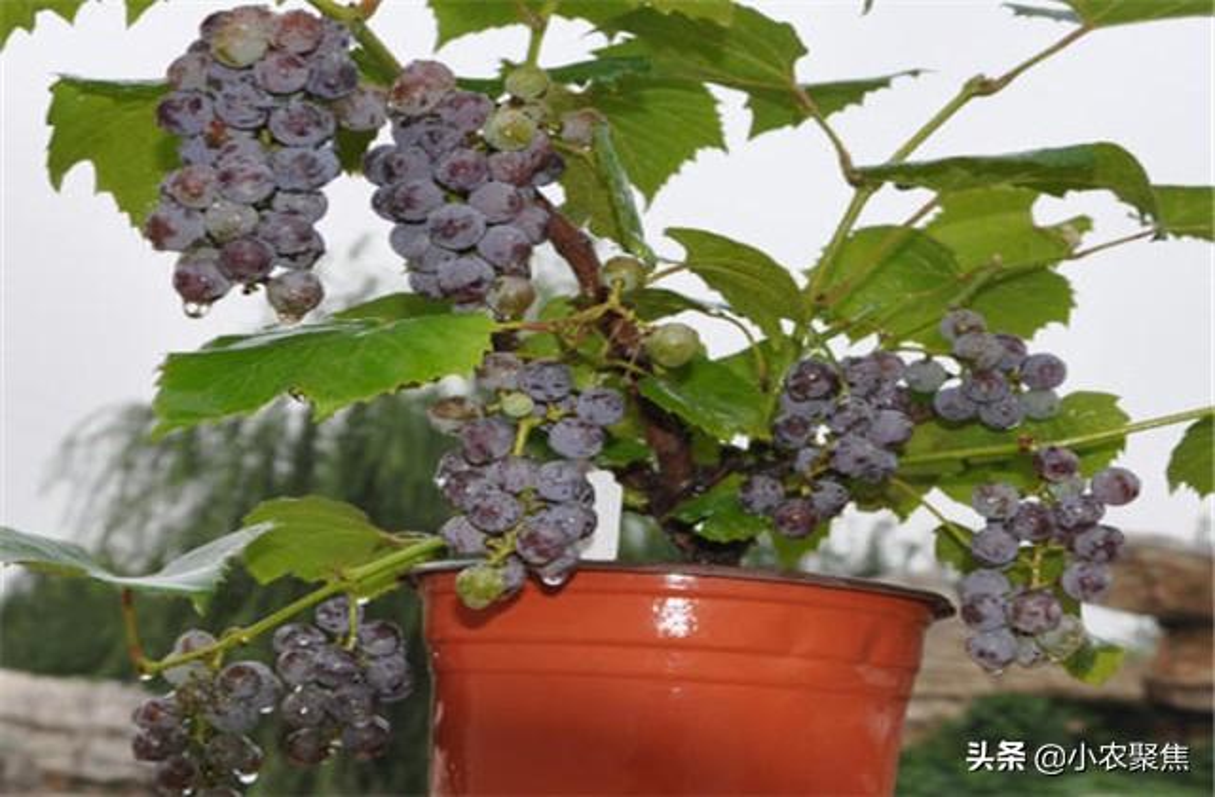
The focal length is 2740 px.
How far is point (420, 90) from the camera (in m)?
1.053
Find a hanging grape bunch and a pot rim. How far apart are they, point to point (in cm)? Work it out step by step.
Hanging grape bunch: pixel (466, 186), depth ≈ 105.1 cm
Pot rim: pixel (737, 575), depth ≈ 111.3 cm
Offset across the image ≈ 18.7 cm
Depth offset = 111.3 - 105.1 = 6.2 cm
Straight-line distance = √(offset across the image² + depth offset²) = √(18.7² + 6.2²) = 19.7 cm
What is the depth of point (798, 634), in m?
1.125
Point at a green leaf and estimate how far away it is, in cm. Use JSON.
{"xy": [317, 367], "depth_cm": 103.4}
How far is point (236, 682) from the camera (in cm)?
117.2
